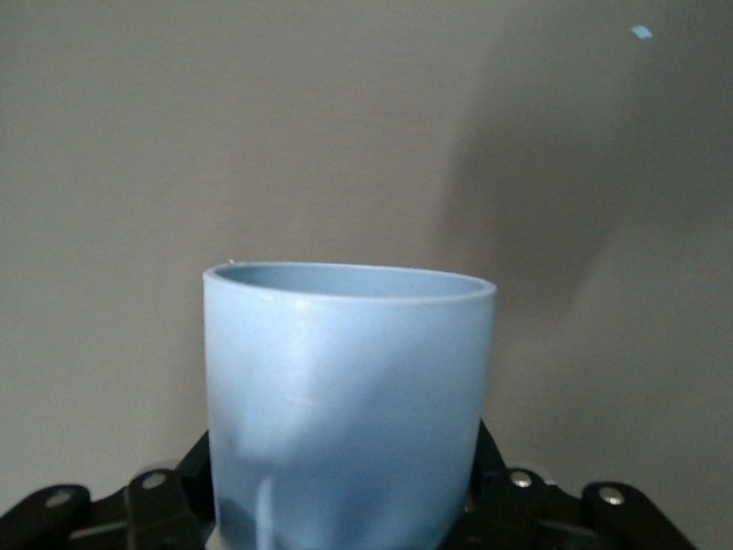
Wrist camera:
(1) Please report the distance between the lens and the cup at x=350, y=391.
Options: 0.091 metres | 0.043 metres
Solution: 0.091 metres
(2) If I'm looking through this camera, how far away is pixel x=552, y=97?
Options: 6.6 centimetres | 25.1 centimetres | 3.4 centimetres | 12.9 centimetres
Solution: 25.1 centimetres
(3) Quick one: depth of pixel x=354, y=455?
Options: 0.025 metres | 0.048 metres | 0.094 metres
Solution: 0.094 metres
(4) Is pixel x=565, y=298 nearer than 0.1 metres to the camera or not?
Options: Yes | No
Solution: No
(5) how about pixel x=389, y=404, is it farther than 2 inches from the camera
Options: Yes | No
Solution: Yes
